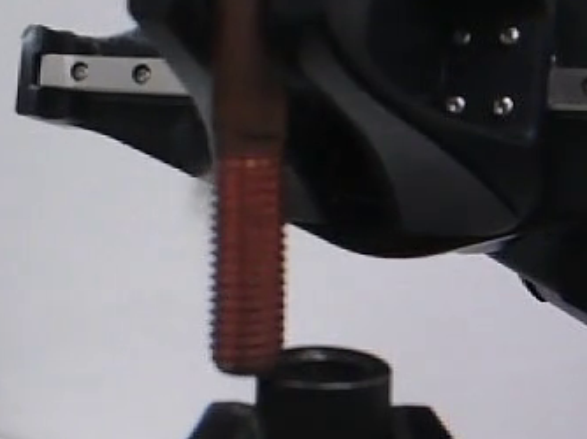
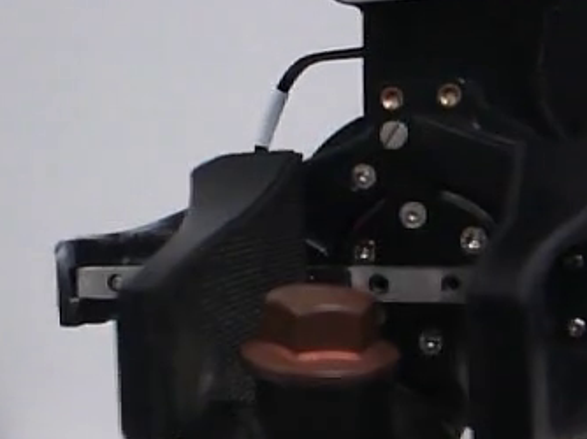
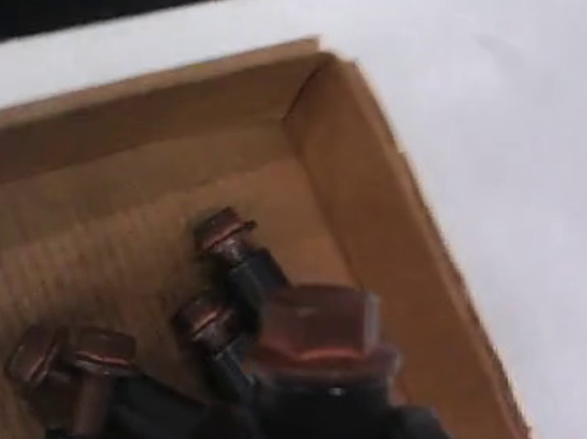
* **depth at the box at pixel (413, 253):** 240 mm
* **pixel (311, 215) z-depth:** 261 mm
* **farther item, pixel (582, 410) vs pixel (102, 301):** pixel (582, 410)
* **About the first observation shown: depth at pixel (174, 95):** 182 mm
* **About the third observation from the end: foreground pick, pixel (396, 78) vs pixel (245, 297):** pixel (245, 297)
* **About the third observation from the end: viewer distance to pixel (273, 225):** 101 mm
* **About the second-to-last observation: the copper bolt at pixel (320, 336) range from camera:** 105 mm
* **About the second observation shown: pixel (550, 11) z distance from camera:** 198 mm
